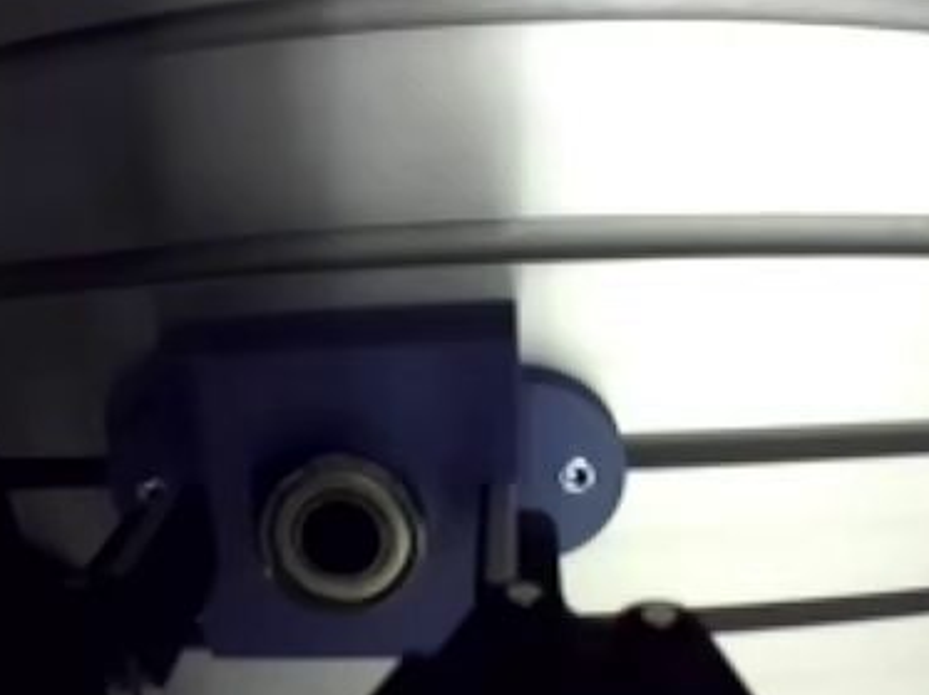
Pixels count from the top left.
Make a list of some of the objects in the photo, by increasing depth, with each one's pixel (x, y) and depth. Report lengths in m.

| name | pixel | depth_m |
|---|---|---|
| metal ring | [344, 482] | 0.182 |
| blue mounting block | [348, 465] | 0.183 |

